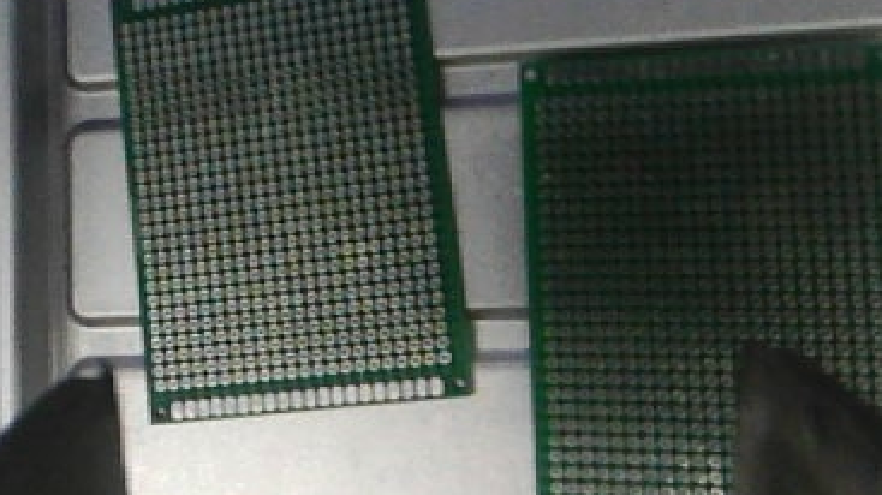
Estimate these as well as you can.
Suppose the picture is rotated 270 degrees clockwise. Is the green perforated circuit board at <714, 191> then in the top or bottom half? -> top
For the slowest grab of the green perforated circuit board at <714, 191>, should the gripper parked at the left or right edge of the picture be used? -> left
